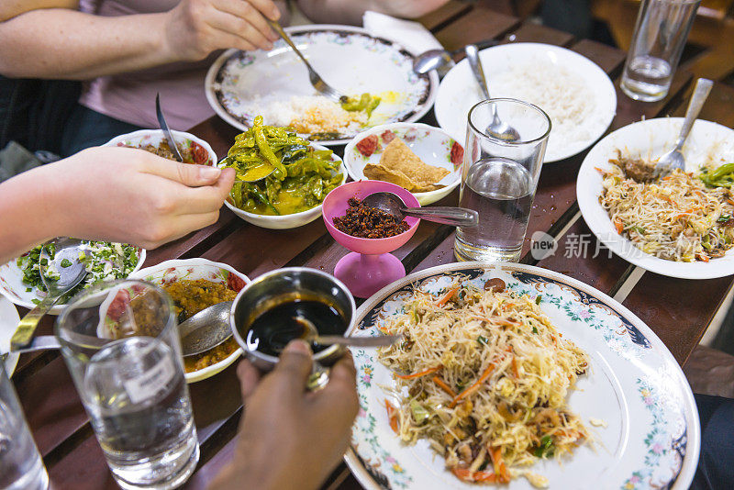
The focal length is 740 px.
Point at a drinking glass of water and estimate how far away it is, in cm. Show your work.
Pixel: (500, 178)
Edges: (485, 259), (513, 99)
Apparent size = √((513 − 485)² + (259 − 99)²) = 162 px
Actual size ≈ 14.5 cm
Depth = focal length × actual size / apparent size = 740 × 14.5 / 162 = 66.2 cm
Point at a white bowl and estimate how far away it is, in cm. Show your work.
Pixel: (193, 274)
Edges: (181, 260), (221, 370)
Apparent size = √((221 − 181)² + (370 − 260)²) = 117 px
Actual size ≈ 10.0 cm
Depth = focal length × actual size / apparent size = 740 × 10.0 / 117 = 63.2 cm
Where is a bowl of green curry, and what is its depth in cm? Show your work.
Pixel: (280, 177)
Edges: (219, 165), (343, 183)
Apparent size = √((343 − 219)² + (183 − 165)²) = 125 px
Actual size ≈ 12.0 cm
Depth = focal length × actual size / apparent size = 740 × 12.0 / 125 = 71.0 cm
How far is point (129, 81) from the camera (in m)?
0.940
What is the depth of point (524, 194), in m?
0.656
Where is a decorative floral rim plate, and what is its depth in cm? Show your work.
Pixel: (335, 68)
Edges: (206, 77), (436, 75)
Apparent size = √((436 − 206)² + (77 − 75)²) = 230 px
Actual size ≈ 28.6 cm
Depth = focal length × actual size / apparent size = 740 × 28.6 / 230 = 92.0 cm
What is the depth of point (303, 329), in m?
0.523
